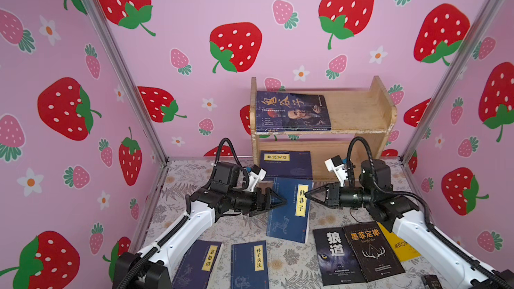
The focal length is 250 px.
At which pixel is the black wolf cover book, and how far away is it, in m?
(338, 264), 0.891 m
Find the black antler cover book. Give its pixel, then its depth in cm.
(375, 257), 90.0 cm
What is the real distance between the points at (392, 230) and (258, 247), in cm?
49.8
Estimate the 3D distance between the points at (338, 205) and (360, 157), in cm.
36.1
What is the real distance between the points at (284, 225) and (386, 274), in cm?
41.2
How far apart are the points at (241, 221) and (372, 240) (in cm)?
50.7
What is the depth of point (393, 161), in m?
1.244
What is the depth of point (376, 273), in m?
0.864
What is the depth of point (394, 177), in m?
1.177
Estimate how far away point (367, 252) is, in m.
0.908
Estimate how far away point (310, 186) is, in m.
0.739
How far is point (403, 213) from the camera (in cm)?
56.2
